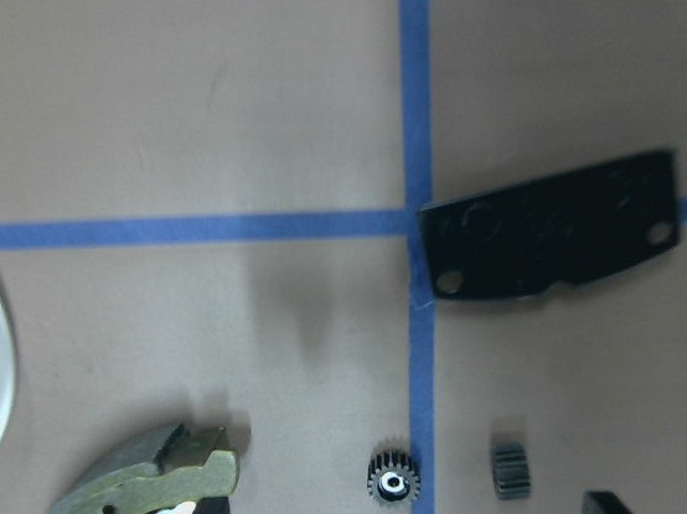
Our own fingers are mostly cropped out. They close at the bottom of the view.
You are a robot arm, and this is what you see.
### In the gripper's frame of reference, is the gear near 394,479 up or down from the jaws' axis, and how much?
Down: 2.5 cm.

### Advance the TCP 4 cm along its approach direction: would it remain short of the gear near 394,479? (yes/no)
Yes.

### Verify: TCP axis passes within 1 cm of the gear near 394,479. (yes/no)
No.

